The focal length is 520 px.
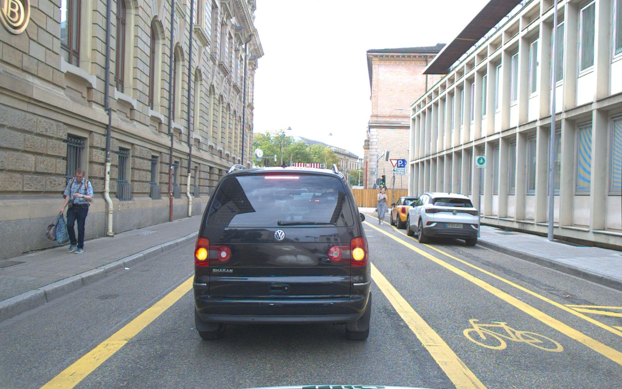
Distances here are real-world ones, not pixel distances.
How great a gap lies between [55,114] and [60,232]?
8.47 ft

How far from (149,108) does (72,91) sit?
20.1 ft

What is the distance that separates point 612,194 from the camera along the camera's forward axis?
50.1 feet

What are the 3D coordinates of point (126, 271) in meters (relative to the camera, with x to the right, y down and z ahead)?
(-3.74, 1.50, 10.32)

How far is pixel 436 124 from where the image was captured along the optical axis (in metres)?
37.0

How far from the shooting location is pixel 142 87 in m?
18.2

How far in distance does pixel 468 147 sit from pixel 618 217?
1383 centimetres

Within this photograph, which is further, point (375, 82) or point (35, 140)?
point (375, 82)

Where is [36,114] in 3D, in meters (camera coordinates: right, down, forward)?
(-5.82, -1.53, 10.91)

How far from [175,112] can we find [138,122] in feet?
22.0

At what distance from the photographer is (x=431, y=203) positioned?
16854 millimetres

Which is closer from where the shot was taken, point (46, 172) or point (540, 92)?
point (46, 172)

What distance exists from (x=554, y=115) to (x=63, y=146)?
1512 centimetres

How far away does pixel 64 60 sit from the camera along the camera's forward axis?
481 inches

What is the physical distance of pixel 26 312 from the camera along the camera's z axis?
6774 mm

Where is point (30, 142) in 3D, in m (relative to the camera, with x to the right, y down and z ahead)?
(-5.85, -0.95, 10.72)

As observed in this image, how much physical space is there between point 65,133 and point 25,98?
1.82 meters

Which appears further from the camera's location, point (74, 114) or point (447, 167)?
point (447, 167)

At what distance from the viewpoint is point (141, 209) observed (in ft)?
59.1

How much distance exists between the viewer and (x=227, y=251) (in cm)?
468

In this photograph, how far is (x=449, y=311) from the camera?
6.91 meters

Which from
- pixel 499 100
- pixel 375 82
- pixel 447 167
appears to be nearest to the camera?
pixel 499 100

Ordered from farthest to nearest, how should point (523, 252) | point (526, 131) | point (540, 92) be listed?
1. point (526, 131)
2. point (540, 92)
3. point (523, 252)
